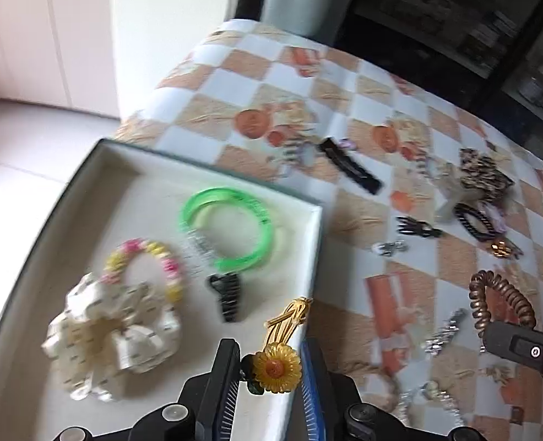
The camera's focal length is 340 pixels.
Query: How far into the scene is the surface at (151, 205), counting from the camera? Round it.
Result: 28 cm
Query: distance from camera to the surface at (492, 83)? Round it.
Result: 77 cm
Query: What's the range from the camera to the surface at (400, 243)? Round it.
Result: 33 cm
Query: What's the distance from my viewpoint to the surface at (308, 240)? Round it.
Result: 29 cm
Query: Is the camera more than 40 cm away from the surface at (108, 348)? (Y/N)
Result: N
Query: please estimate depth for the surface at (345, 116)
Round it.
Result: 43 cm
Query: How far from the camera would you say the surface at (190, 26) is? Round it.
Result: 58 cm
